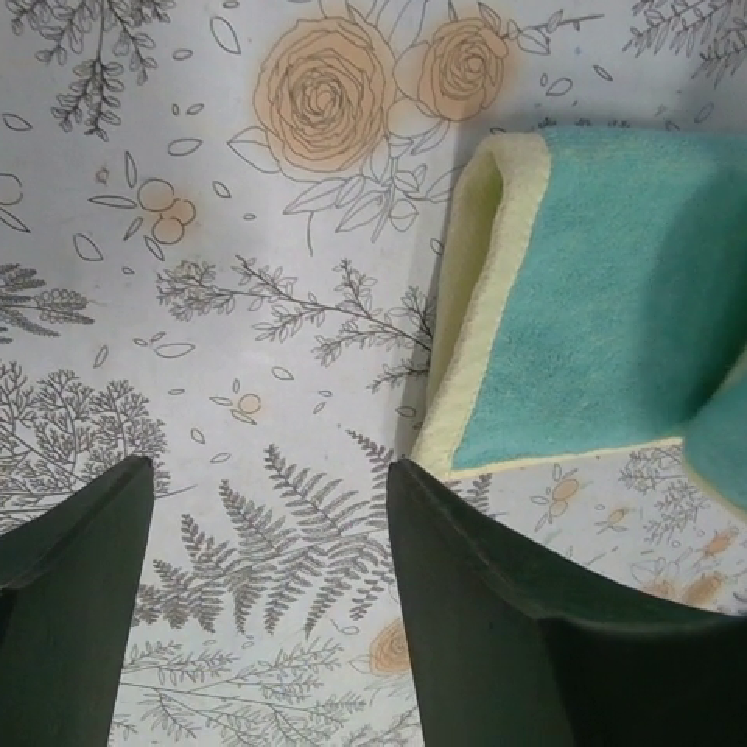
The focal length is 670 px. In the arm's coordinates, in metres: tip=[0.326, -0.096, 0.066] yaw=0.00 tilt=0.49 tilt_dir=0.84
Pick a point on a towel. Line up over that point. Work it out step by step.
Towel: at (623, 229)
Spot straight below the gripper: (201, 350)
Error right in the image ≈ 0.133 m
Error up in the image ≈ 0.029 m
Image right, in the arm's axes = (cos(yaw), sin(yaw)) = (cos(0.00), sin(0.00)) = (1.000, 0.000)
Image up, in the arm's axes = (-sin(yaw), cos(yaw)) = (0.000, 1.000)
Move = error right · image right + error up · image up = 0.133 · (1.000, 0.000) + 0.029 · (0.000, 1.000) = (0.133, 0.029) m
Target = tip + move = (0.326, -0.096) + (0.133, 0.029) = (0.459, -0.067) m
Distance to move = √(0.133² + 0.029²) = 0.136 m
Lined up before the move (within 0.02 m)? 0.136 ≥ 0.02, so no
